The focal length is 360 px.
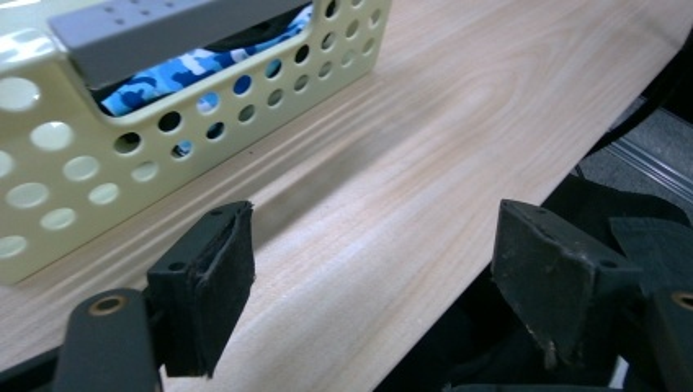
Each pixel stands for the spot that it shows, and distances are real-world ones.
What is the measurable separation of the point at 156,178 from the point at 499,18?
0.248m

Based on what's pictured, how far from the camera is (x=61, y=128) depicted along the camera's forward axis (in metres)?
0.094

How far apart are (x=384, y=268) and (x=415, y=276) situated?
0.042 ft

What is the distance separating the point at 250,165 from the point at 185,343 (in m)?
0.102

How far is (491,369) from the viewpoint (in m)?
0.218

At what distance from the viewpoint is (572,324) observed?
6.8 centimetres

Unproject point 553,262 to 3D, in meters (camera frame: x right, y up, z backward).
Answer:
(0.043, -0.014, -0.074)

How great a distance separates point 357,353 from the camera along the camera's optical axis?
0.123 metres

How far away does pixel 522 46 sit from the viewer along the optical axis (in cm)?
23.7

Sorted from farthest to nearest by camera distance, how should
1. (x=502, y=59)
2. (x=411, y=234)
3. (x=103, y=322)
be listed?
(x=502, y=59) > (x=411, y=234) > (x=103, y=322)

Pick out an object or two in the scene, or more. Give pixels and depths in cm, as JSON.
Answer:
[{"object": "basket", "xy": [64, 172], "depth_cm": 10.3}]

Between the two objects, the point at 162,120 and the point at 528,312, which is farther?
the point at 162,120

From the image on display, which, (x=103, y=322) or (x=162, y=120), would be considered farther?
(x=162, y=120)

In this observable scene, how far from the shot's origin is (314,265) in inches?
5.44

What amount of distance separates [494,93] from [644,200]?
188 millimetres

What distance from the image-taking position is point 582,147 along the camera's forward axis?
19.1 centimetres

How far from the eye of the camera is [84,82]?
0.080 meters

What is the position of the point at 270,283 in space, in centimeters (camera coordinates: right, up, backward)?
(-2.8, -3.3, -13.2)
